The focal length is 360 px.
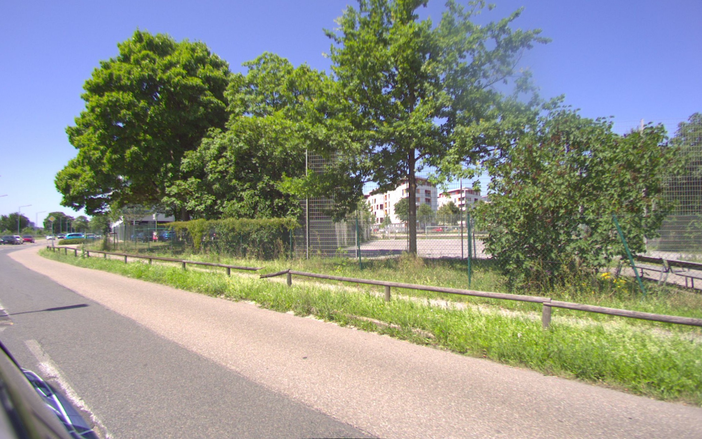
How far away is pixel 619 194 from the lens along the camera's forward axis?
7.40 meters

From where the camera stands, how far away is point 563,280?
8.12 metres

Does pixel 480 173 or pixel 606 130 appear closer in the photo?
pixel 606 130

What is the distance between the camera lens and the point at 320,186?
13344 millimetres

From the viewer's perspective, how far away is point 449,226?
17217mm

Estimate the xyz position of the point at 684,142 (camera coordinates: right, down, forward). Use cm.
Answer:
(676, -146, 728)

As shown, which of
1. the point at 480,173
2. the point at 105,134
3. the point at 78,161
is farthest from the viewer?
the point at 78,161

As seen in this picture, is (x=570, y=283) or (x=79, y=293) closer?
(x=570, y=283)

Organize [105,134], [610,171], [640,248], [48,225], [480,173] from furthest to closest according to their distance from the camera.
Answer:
[48,225] → [105,134] → [480,173] → [610,171] → [640,248]

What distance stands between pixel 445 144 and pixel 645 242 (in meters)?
7.06

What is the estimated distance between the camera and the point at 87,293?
8.37m

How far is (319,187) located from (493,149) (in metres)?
6.39

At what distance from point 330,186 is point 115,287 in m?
7.55

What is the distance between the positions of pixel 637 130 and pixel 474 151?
4.52 meters

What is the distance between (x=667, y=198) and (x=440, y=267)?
21.8 feet

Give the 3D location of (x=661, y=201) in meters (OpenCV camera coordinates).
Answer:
(6.13, -0.33, 7.09)

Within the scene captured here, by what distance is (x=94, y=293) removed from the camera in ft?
27.2

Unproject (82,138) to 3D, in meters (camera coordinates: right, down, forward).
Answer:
(-18.45, -5.42, 25.54)

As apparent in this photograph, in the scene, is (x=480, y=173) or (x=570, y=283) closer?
(x=570, y=283)

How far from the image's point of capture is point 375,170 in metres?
12.6

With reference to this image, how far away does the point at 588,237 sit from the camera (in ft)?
27.1

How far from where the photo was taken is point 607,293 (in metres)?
6.40

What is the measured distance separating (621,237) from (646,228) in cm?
45
